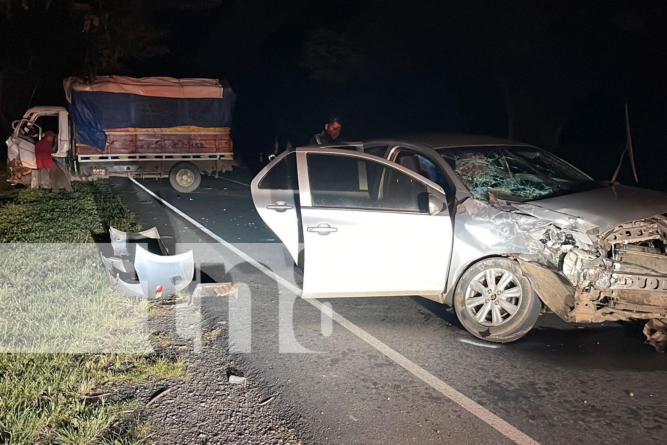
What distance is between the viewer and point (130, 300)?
5.43 m

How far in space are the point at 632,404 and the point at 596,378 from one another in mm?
399

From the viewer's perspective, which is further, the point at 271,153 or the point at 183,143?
the point at 271,153

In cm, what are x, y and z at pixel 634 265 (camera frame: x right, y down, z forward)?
(231, 33, 444)

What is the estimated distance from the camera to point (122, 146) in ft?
46.2

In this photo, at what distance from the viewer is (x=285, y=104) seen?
95.8 feet

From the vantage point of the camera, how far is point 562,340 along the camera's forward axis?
4887 mm

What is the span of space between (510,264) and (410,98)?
65.4 feet

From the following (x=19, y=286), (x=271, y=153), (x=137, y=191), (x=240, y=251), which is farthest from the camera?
(x=271, y=153)

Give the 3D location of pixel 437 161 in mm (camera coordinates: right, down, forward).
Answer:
(984, -579, 5496)

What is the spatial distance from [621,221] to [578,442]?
181 centimetres

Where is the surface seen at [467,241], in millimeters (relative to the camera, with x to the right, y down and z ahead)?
(1113, 161, 4812)

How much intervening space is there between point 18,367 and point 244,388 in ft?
5.04

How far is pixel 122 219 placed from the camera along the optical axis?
901 centimetres

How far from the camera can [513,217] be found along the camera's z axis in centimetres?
466

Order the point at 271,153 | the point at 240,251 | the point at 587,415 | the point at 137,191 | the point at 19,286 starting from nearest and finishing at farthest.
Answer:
the point at 587,415, the point at 19,286, the point at 240,251, the point at 137,191, the point at 271,153

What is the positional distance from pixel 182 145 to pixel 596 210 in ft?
38.1

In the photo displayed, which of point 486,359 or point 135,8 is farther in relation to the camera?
point 135,8

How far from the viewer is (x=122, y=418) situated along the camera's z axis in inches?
136

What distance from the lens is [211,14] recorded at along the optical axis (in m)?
36.6

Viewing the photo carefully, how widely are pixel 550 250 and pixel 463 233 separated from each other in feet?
2.26

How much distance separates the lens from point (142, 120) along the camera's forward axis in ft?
47.0

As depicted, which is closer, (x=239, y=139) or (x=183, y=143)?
(x=183, y=143)
